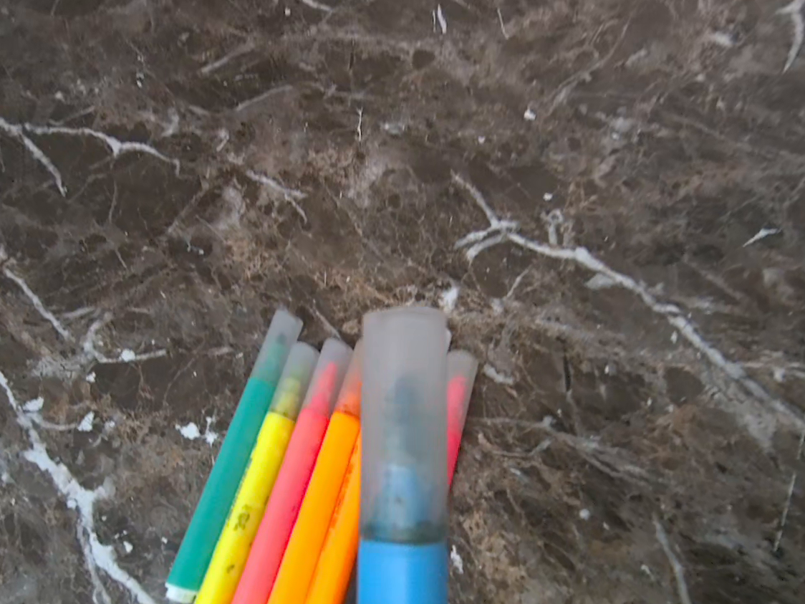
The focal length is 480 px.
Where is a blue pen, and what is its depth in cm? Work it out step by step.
Location: (401, 559)
Endpoints: (358, 556), (447, 556)
Apparent size = 447 - 358 = 89 px
True size ≈ 1.4 cm
Distance = focal length * true size / apparent size = 480 * 1.4 / 89 = 7.6 cm
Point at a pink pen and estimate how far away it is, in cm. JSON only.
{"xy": [301, 454], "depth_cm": 22.1}
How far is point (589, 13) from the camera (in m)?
0.303
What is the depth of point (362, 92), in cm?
31.4
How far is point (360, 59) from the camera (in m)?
0.325
